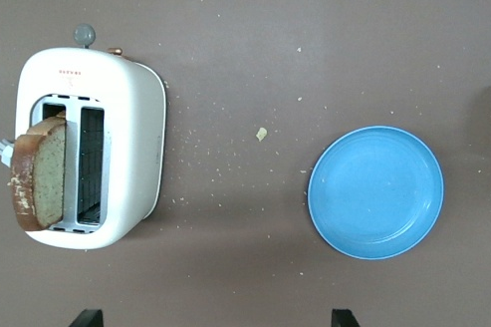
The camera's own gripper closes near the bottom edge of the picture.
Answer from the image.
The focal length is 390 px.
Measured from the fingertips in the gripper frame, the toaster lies 12.9 centimetres left, 11.9 centimetres up and 25.1 centimetres forward.
